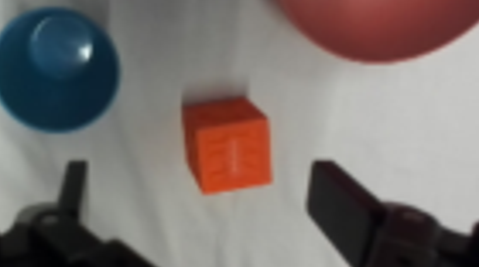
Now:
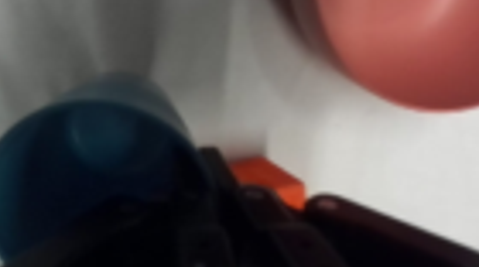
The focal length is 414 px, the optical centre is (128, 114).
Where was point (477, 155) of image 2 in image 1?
[426, 101]
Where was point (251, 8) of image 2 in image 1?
out of view
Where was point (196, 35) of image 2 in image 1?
[189, 1]
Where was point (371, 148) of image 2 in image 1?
[333, 93]
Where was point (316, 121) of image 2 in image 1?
[287, 70]
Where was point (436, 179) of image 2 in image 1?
[388, 120]
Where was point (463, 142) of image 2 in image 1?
[414, 89]
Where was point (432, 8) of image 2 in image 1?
out of view
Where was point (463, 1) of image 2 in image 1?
out of view
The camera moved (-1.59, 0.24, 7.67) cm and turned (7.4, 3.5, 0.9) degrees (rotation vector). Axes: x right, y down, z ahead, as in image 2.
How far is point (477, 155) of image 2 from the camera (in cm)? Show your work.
In image 1: (426, 101)
Lens distortion: small
With the camera's turn undone = (426, 101) rotated by (-7.4, -3.5, -0.9) degrees = (390, 150)
Disparity in x = 390 - 477 = -87 px
Pixels from centre = 390 - 128 = 262 px
Depth = (focal length * move right - pixels from centre * move ahead) / disparity = (414 * (-1.59) - 262 * 7.67) / (-87) = (-658.26 - 2009.54) / (-87) = -2667.8 / (-87) = 30.7 cm
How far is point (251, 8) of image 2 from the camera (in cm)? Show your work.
In image 1: out of view, so can't triangulate
Depth: about 25.8 cm
